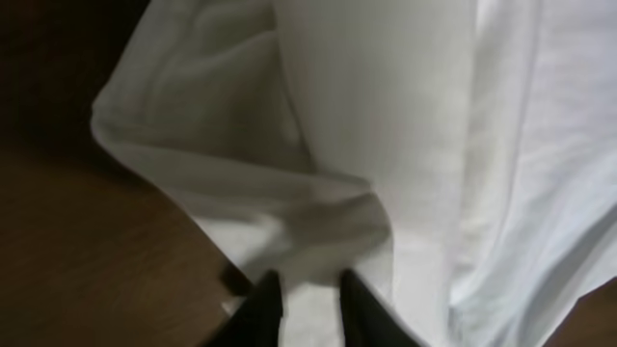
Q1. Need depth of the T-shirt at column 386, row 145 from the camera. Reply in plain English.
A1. Looks like 12.6 cm.

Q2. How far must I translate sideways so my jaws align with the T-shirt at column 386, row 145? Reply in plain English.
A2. 3.1 cm to the right to line up with the T-shirt at column 386, row 145.

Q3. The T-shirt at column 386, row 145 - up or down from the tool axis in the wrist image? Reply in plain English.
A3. The answer is up.

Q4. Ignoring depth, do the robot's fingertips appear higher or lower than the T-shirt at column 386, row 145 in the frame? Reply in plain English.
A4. In the frame, the robot's fingertips appear lower than the T-shirt at column 386, row 145.

